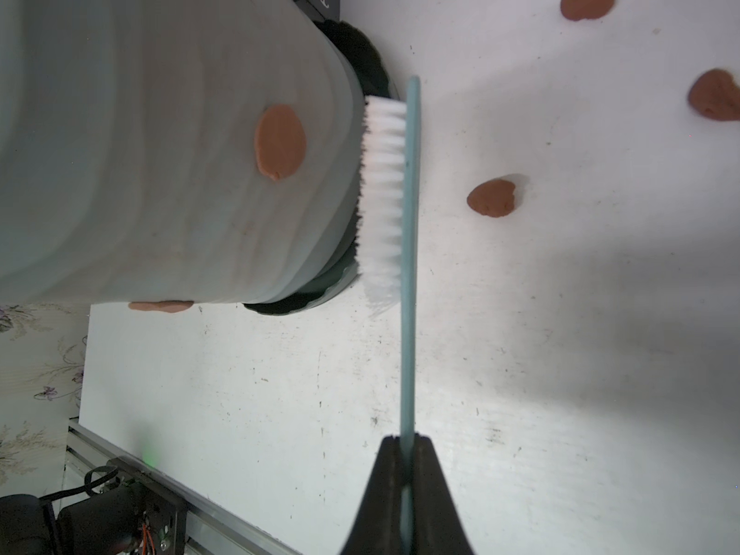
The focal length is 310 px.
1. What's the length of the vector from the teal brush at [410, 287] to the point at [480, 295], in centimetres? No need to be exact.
10 centimetres
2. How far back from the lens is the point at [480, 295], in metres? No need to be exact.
0.18 metres
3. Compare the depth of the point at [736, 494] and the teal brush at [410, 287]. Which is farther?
the point at [736, 494]
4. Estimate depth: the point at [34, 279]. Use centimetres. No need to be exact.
12 centimetres
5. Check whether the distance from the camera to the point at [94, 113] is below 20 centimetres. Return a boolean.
true
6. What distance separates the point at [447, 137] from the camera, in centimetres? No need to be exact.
20 centimetres
